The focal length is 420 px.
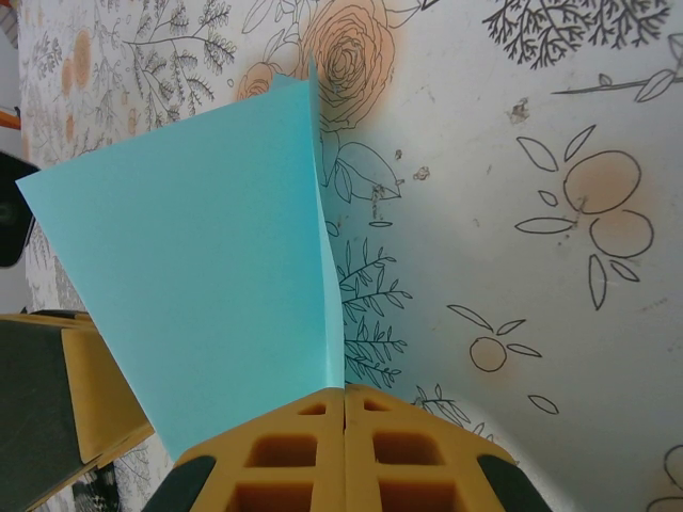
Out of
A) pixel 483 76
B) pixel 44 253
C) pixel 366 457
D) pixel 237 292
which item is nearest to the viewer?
pixel 366 457

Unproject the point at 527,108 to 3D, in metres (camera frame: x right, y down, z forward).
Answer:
(0.038, -0.030, 0.086)

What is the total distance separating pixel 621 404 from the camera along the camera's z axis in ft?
0.25

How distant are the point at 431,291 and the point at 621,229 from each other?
42mm

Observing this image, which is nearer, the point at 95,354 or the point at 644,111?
the point at 644,111

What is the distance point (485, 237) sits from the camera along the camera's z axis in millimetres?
94

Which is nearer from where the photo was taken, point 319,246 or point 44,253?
point 319,246

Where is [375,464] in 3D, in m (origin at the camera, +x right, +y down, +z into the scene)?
(0.005, 0.031, 0.062)

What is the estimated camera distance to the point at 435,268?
0.337 ft

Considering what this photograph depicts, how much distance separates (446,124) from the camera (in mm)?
99

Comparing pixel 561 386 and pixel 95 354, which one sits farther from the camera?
pixel 95 354

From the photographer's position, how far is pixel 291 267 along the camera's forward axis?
0.12m

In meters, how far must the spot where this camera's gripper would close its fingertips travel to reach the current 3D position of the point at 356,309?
0.03

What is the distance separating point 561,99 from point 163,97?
0.18m

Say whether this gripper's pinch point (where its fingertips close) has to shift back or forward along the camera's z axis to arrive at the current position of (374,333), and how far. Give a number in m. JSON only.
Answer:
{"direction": "forward", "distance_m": 0.024}

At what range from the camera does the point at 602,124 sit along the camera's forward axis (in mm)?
77

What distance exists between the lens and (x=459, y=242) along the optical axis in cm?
9.8

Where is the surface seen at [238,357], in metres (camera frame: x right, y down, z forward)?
(-0.028, 0.028, 0.114)

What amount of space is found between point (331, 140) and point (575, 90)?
66 mm

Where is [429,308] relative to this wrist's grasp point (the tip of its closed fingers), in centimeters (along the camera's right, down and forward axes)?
(2.1, -2.1, 1.1)

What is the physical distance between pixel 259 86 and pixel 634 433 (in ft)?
0.47

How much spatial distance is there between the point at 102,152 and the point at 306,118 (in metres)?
0.05

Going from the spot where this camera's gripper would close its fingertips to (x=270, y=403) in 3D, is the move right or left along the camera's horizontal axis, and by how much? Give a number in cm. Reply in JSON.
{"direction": "left", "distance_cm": 2.1}

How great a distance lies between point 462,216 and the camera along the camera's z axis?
0.10m

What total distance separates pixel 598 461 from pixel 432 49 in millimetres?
95

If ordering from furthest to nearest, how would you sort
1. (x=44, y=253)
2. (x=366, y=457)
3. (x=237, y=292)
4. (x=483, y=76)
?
1. (x=44, y=253)
2. (x=237, y=292)
3. (x=483, y=76)
4. (x=366, y=457)

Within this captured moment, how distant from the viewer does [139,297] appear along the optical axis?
10.6cm
